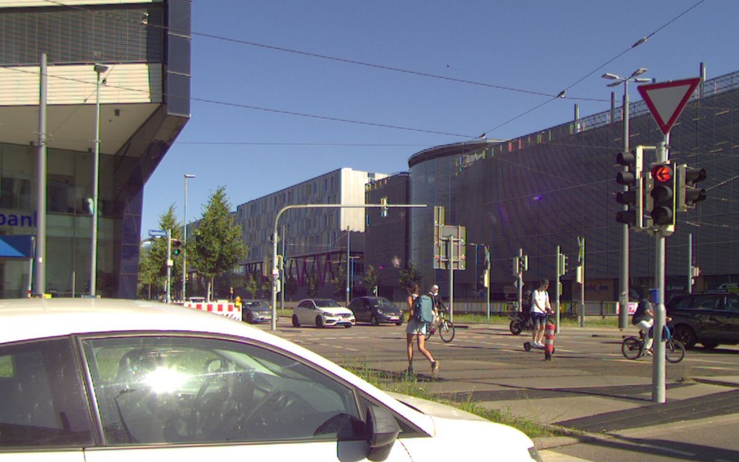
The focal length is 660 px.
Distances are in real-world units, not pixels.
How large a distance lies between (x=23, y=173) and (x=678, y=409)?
103ft

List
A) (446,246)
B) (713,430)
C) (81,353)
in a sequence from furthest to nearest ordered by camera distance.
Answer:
(446,246) → (713,430) → (81,353)

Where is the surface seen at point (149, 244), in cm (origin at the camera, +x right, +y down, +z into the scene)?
(-1498, 87, 4372)

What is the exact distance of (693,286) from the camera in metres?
69.2

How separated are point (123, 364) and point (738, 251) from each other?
72.3 metres

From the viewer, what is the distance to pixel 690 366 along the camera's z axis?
13441 millimetres

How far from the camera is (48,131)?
29.9 m

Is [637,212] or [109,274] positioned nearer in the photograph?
[637,212]

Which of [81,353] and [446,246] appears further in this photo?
[446,246]

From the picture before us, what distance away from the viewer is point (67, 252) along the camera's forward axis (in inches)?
1431

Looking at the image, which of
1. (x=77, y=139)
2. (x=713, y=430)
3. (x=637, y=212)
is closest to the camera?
(x=713, y=430)

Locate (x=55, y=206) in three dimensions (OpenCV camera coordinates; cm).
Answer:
(-1736, -129, 3543)

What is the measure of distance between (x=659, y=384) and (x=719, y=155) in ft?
219

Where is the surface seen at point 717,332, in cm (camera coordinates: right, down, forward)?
(1015, 289, 1979)

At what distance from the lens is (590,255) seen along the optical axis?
80.1 m

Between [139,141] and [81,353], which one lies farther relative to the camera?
[139,141]

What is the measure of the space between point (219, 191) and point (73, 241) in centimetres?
885

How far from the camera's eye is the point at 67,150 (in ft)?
108

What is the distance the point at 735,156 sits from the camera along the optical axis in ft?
218

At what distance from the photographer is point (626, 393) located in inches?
373

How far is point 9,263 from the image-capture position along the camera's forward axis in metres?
34.4

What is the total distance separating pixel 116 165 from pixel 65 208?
11.7ft

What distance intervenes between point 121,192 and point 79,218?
375 centimetres
